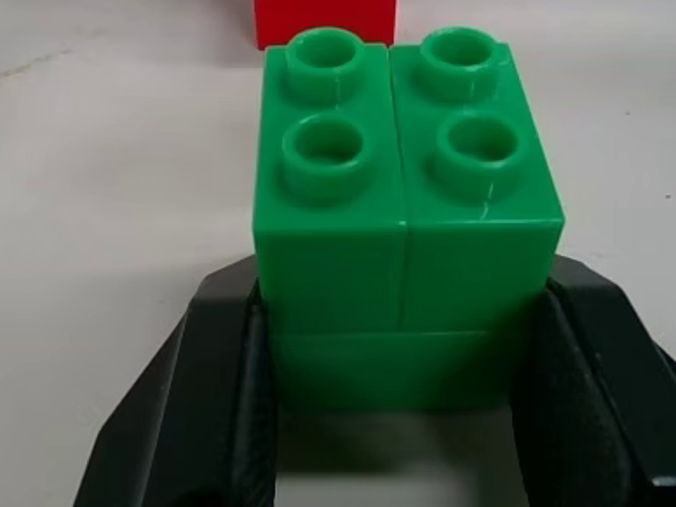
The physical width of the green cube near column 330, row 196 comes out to 1.6 cm.
